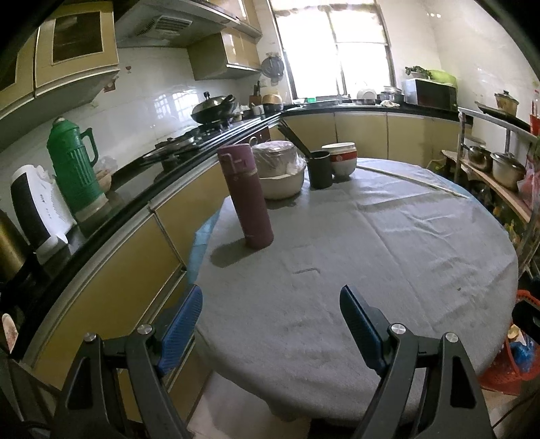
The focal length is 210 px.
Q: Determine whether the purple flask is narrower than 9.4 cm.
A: Yes.
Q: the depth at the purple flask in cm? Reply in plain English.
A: About 37.3 cm.
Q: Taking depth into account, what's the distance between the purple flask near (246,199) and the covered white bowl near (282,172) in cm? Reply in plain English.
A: Roughly 19.8 cm.
